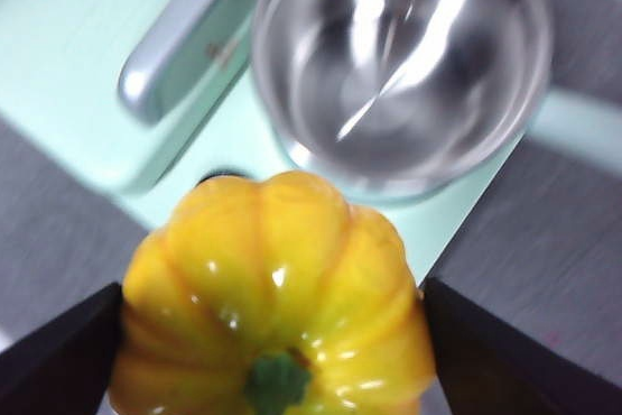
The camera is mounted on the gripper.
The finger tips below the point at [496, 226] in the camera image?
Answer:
yes
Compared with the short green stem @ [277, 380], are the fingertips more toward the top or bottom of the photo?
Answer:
top
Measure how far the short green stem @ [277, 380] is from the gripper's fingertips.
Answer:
roughly 2.8 centimeters
